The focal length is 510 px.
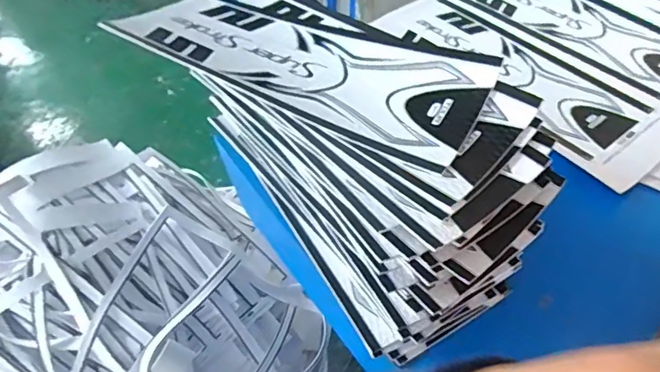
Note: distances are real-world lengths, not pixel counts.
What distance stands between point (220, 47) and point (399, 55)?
131 mm

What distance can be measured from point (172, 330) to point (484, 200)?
18.66 inches

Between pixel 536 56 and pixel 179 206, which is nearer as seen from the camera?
pixel 536 56

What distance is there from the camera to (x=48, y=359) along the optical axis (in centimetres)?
62.6

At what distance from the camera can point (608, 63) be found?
0.477 m

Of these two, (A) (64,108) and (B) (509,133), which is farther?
(A) (64,108)

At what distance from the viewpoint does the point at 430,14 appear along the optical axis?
564mm

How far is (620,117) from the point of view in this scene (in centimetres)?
42.5

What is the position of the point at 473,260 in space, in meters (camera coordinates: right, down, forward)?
(0.080, 0.042, 0.271)

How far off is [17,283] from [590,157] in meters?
0.671

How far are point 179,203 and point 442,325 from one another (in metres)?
0.546

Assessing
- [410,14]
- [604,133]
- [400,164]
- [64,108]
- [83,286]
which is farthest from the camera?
[64,108]

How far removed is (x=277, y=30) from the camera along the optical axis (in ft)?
1.328

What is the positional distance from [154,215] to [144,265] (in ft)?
0.278

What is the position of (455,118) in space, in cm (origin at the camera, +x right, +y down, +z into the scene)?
(7.8, -4.1, 30.9)

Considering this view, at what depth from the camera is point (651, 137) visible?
40.1cm

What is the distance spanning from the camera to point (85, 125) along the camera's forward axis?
8.635 ft

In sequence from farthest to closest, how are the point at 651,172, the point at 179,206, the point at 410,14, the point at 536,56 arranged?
the point at 179,206 → the point at 410,14 → the point at 536,56 → the point at 651,172

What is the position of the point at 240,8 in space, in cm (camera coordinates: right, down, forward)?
(-6.7, -13.8, 43.1)

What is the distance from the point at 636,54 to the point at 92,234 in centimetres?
66.6

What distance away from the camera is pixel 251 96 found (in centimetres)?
35.7

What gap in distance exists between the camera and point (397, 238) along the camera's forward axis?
270 mm

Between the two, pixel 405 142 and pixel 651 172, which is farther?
pixel 651 172
